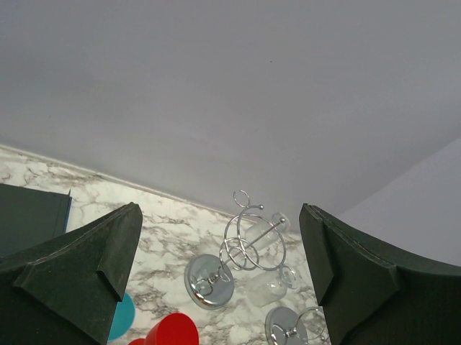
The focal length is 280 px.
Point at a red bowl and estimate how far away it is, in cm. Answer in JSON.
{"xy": [176, 330], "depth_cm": 48.1}
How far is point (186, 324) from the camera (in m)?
0.495
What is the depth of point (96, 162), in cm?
75.0
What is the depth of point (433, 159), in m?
0.868
